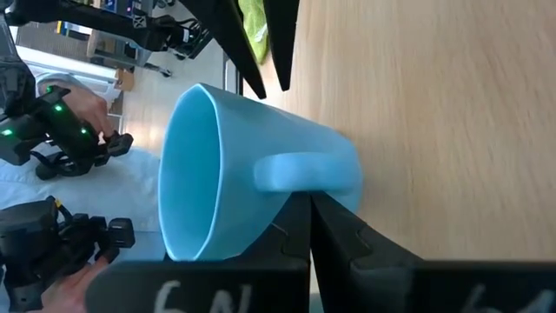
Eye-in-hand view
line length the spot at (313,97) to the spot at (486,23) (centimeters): 10.9
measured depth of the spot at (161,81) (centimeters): 377.1
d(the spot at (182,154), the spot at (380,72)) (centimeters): 12.4
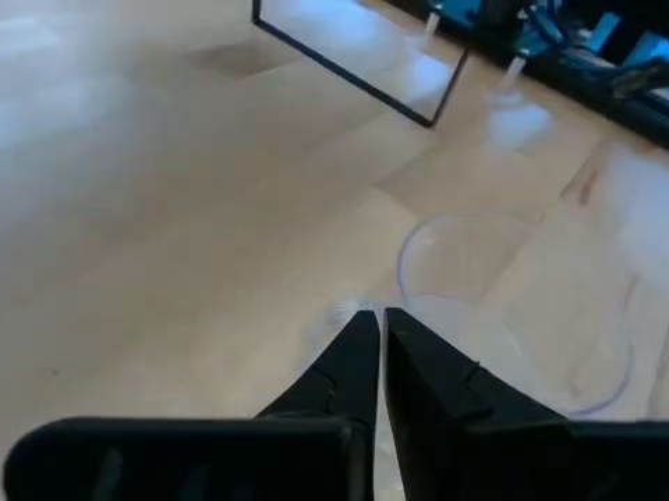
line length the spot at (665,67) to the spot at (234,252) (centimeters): 43.4
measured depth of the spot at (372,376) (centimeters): 7.2
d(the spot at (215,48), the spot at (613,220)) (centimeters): 34.9
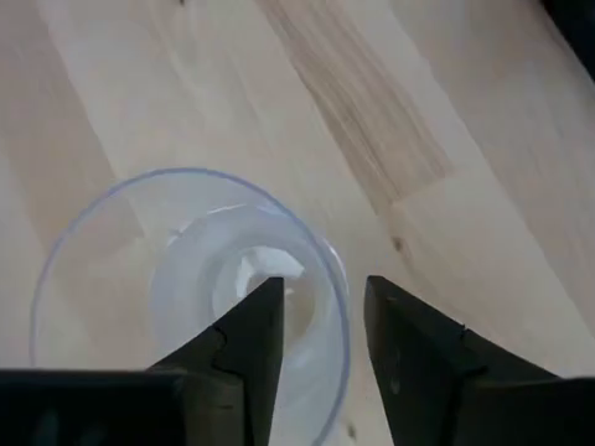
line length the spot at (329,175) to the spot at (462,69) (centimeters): 7.1
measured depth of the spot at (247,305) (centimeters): 8.4
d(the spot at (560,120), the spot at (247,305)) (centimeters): 15.1
